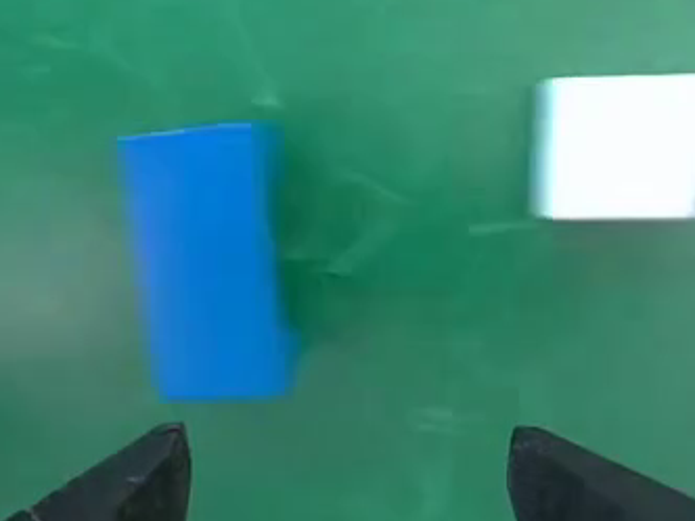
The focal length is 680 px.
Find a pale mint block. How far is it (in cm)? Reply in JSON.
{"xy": [629, 149], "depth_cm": 13.9}
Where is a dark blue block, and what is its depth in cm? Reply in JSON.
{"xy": [208, 262], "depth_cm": 14.4}
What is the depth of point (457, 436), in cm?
17.8
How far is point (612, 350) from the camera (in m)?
0.165
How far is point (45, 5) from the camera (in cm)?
16.3
